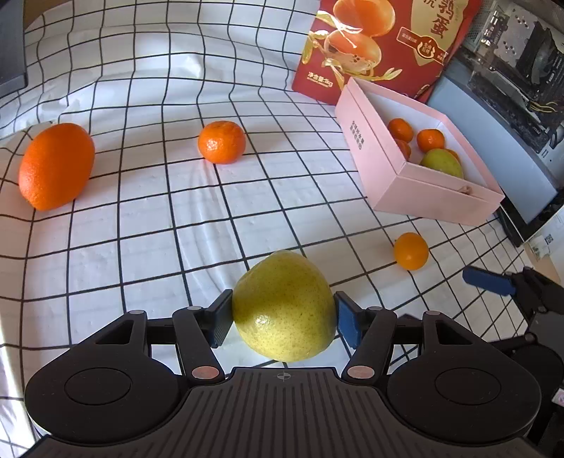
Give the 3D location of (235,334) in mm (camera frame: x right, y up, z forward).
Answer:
(-31, -67, 164)

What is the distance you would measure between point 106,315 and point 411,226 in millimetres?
297

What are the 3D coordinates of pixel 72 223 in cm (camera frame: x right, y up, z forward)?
(-17.9, 0.7, 17.4)

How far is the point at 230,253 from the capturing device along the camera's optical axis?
199 millimetres

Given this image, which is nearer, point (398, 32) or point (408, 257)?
point (408, 257)

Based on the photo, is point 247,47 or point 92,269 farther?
point 247,47

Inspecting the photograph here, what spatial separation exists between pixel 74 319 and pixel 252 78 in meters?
0.363

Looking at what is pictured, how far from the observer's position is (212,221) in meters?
0.211

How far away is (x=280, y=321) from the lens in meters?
0.114

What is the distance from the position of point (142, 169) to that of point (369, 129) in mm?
242

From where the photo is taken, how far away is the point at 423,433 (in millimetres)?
37

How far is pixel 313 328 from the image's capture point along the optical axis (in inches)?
4.58

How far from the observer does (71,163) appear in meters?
0.157

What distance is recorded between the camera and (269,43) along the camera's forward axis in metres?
0.347

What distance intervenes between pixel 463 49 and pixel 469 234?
398mm

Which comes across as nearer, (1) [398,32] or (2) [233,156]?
(2) [233,156]

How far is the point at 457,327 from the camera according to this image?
74 millimetres

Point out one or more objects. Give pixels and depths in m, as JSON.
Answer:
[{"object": "pink box", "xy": [420, 197], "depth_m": 0.252}]
